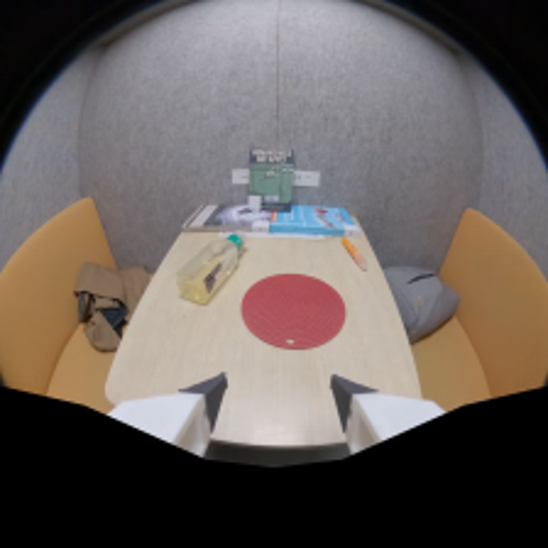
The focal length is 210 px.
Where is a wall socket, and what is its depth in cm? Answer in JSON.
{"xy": [307, 177], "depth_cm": 65.4}
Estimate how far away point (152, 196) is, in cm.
70.5
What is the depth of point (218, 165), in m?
0.642
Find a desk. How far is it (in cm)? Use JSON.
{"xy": [184, 355], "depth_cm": 27.1}
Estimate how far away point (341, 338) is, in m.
0.301
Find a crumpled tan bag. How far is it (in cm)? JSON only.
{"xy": [103, 302], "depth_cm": 59.7}
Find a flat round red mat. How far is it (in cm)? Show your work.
Location: (294, 309)
Opposite edges: (243, 311), (343, 311)
Span in the image = 343 − 243 = 100 px
Actual span ≈ 16.6 cm
Distance from the camera = focal length × actual span ÷ span in the image = 210 × 16.6 ÷ 100 = 34.9 cm
